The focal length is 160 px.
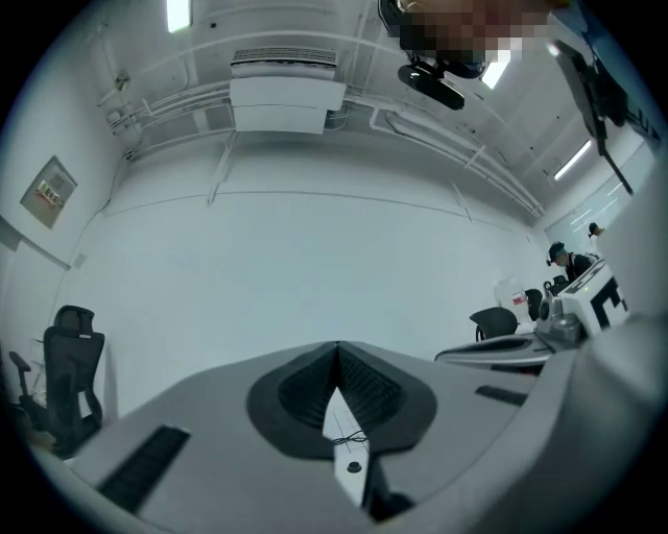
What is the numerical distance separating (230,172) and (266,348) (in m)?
1.142

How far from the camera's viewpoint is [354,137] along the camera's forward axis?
1217 mm

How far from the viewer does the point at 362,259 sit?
2.687 ft

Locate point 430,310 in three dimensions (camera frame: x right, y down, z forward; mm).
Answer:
(531, 238, 776)

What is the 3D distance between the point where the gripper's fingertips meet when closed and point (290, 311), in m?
0.622

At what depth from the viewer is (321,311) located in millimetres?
702

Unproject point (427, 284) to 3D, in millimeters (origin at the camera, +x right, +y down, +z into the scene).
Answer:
(532, 96, 823)

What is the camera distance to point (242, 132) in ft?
3.436

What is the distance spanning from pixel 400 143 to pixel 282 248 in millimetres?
1637

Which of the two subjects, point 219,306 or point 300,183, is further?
point 300,183

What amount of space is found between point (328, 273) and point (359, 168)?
0.864 meters

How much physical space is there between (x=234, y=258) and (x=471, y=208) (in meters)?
1.928

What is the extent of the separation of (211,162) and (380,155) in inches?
53.97

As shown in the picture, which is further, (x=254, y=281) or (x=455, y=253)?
(x=455, y=253)

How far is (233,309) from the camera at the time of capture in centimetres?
63.2

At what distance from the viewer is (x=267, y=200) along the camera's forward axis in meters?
0.847

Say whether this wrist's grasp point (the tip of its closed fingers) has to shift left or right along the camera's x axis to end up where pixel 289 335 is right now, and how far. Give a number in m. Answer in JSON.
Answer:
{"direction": "left", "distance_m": 0.205}

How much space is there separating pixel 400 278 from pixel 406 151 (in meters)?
1.360

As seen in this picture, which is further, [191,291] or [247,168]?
[247,168]

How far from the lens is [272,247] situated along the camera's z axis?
0.759 meters

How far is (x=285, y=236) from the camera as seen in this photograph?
79.1 cm

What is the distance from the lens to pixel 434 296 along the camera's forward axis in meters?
0.805

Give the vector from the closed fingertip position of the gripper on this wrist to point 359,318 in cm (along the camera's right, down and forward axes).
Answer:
(11.0, 19.0, 60.9)

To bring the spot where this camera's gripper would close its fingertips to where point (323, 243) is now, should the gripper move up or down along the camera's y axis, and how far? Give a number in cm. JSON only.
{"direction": "up", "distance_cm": 17.9}

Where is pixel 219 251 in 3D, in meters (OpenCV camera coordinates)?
(-0.586, -0.080, 0.697)
